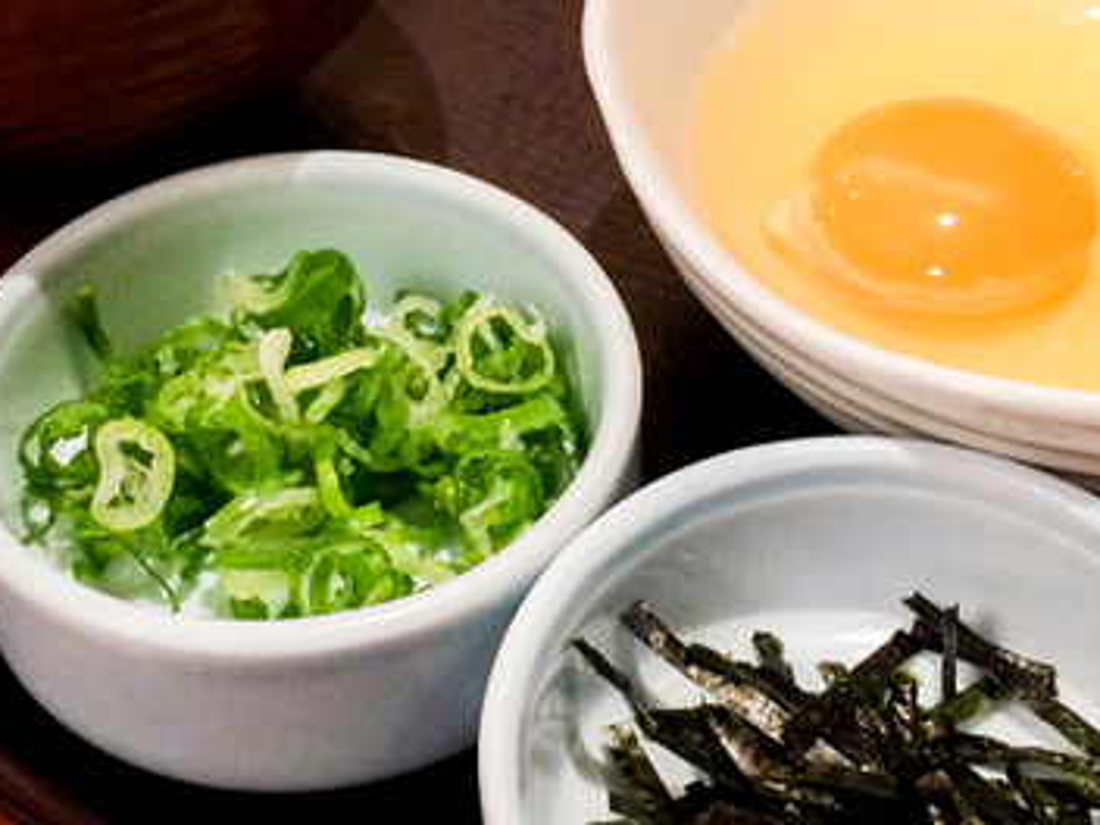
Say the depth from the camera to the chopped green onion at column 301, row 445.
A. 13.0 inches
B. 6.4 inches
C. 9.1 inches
A
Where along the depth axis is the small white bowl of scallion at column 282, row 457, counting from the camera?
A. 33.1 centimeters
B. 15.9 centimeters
A
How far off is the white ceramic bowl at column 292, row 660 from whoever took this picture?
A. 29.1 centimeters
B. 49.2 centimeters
A
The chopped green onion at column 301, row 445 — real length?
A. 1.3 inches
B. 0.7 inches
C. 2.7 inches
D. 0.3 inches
C
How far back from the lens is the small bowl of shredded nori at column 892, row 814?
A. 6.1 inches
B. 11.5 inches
B
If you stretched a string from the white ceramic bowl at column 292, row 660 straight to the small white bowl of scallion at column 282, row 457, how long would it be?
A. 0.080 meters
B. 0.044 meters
B
